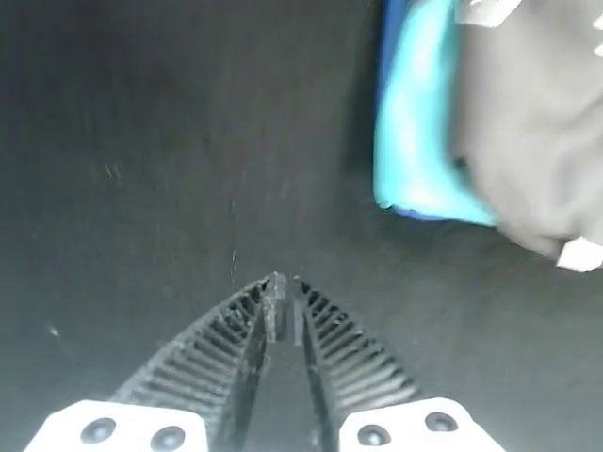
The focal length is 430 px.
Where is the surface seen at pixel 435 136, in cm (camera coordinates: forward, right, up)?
(20.2, 6.5, 4.0)

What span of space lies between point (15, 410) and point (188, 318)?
0.122m

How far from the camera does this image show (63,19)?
0.812ft

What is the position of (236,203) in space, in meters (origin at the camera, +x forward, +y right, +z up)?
(0.253, -0.036, 0.009)

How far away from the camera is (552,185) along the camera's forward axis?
7.98 inches

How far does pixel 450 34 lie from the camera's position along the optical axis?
20.8cm

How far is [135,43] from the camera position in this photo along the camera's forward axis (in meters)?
0.248

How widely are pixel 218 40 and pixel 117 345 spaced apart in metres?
0.190

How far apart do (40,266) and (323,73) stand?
203 millimetres

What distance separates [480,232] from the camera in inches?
9.88

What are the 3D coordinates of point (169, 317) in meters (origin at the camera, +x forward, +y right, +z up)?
(0.258, -0.077, -0.059)

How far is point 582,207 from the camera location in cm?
20.3

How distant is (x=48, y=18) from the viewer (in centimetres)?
24.8

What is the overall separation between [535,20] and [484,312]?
158 millimetres

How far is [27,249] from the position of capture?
25.6 centimetres

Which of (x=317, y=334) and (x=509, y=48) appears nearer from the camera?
(x=317, y=334)

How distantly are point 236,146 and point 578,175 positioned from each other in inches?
6.93

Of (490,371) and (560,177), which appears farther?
(490,371)

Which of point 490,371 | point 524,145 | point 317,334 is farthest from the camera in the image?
point 490,371

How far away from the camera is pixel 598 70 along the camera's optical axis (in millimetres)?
207

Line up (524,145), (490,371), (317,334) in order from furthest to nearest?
(490,371)
(524,145)
(317,334)

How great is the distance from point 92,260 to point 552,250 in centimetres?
24.9

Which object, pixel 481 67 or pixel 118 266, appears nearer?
pixel 481 67
